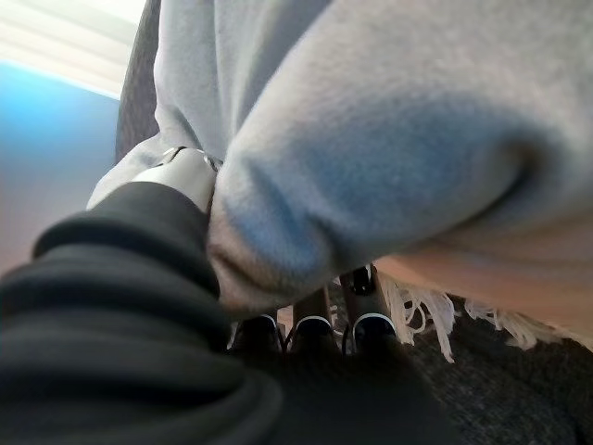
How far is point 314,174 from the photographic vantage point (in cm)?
7.1

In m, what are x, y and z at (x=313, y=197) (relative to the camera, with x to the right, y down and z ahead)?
(0.010, -0.002, 0.071)

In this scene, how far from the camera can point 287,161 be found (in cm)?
7.1

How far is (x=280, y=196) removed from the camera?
7.2 cm

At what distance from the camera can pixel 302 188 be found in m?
0.07

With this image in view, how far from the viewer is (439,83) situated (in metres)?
0.06

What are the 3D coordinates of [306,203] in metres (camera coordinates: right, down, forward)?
(0.008, 0.000, 0.071)

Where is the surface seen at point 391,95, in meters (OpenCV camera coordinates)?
(0.025, -0.023, 0.061)

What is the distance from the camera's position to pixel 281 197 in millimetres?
72

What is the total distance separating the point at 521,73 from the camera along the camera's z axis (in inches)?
2.28

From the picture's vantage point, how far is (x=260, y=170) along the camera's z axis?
73 mm

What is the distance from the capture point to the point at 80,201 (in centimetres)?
55.0
